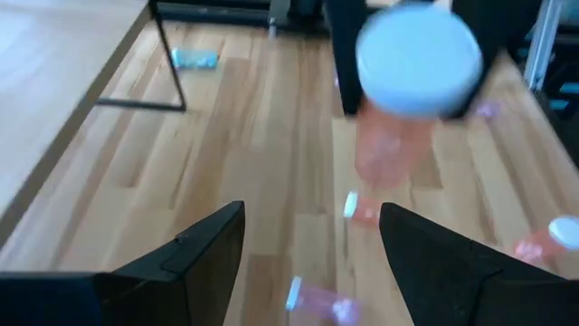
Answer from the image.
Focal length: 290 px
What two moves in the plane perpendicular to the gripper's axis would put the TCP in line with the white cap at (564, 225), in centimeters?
right 23.6 cm, down 8.5 cm
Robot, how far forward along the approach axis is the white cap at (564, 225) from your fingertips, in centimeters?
approximately 13.2 cm
